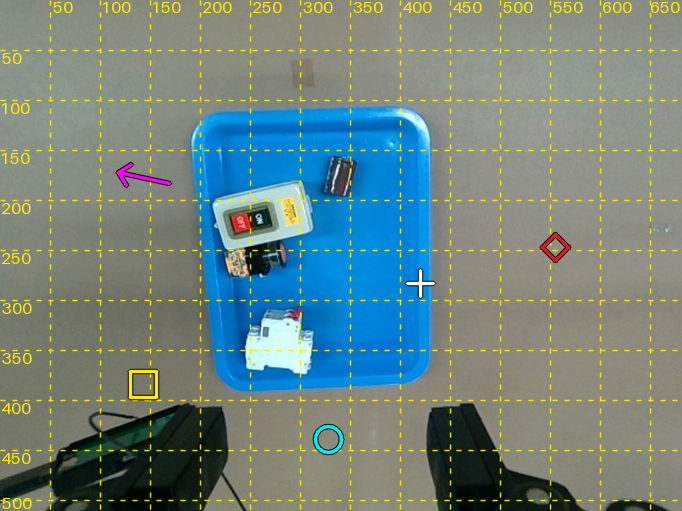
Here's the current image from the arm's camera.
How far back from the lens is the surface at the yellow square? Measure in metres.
0.601
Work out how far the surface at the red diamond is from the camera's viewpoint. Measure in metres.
0.563
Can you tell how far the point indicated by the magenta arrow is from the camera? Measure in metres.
0.540
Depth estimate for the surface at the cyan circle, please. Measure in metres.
0.621
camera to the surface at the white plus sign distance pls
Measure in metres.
0.547
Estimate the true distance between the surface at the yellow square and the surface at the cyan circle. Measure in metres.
0.253
